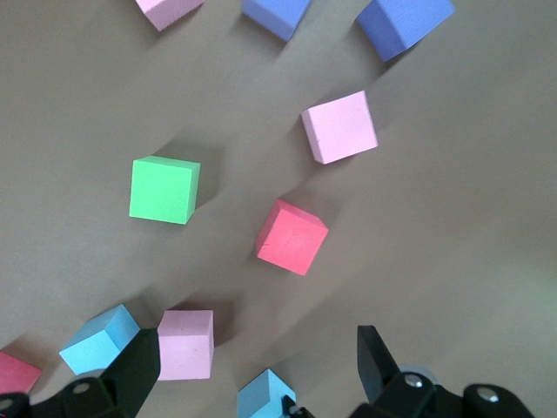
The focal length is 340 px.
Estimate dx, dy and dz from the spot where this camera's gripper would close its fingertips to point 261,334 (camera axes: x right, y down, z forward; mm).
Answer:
(-16, 113, 303)

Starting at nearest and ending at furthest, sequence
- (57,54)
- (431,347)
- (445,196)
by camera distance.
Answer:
(57,54) < (445,196) < (431,347)

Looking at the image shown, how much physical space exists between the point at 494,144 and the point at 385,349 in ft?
1.355

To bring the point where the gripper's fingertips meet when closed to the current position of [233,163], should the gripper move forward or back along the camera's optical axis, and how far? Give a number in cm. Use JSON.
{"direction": "forward", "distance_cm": 24.7}

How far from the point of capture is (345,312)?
471 mm

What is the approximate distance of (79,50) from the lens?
0.368 m

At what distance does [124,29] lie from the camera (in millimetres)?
366

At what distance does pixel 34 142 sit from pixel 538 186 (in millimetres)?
639

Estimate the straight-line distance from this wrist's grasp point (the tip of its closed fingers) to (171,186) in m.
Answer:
0.229

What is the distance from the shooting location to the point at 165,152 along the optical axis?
0.401 metres

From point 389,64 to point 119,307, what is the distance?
453mm

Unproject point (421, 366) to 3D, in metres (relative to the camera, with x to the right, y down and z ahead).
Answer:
(0.213, 0.235, 0.505)

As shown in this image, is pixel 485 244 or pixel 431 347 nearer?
pixel 485 244

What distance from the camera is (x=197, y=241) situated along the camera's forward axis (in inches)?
16.88

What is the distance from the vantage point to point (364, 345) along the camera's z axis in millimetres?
136

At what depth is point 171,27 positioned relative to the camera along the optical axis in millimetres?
370

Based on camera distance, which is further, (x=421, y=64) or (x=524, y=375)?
(x=524, y=375)

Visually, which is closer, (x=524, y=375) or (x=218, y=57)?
(x=218, y=57)

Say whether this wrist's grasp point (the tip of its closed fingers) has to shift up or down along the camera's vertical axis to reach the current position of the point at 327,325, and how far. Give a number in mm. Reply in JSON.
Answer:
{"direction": "down", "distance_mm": 102}

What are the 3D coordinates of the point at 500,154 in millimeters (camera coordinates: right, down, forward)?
(288, -73, 437)

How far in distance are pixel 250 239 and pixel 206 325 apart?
11.9cm

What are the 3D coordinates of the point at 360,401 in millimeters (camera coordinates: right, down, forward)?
(122, 292, 509)

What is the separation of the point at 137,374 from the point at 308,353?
394 millimetres

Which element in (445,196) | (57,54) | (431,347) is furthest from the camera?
(431,347)

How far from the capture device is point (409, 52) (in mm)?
398

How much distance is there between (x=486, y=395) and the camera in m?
0.094

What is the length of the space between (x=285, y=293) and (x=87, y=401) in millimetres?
369
